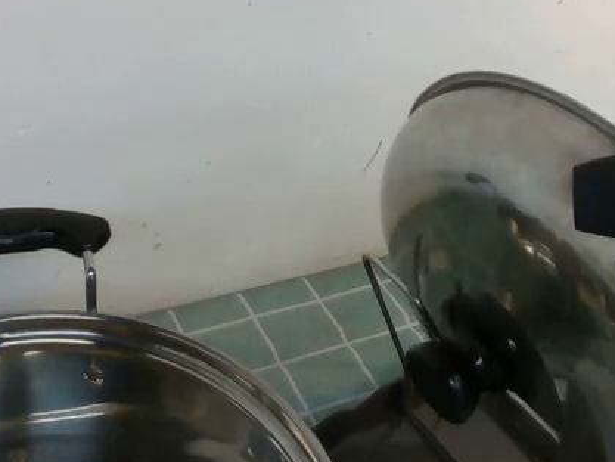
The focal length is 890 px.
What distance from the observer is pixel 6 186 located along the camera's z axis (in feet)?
1.57

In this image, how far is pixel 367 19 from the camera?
1.617 ft

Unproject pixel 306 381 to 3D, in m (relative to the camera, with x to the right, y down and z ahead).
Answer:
(-0.001, 0.095, 0.565)

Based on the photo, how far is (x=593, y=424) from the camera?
99mm

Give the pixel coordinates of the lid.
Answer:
(500, 211)

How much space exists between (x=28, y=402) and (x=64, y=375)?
0.02 m

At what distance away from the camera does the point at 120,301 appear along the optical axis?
567 millimetres

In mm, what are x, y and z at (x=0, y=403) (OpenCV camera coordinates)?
(-143, 81, 418)

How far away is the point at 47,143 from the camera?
471 mm

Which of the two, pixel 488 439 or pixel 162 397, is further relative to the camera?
pixel 488 439

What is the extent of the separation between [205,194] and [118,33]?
12.4cm

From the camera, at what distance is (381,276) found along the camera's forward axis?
0.64 meters

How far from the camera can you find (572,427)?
0.11 m

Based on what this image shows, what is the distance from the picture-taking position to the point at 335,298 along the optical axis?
2.050ft

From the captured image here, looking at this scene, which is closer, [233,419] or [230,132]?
[233,419]

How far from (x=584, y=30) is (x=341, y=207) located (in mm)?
188

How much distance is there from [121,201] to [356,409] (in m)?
0.19

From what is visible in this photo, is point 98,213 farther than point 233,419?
Yes
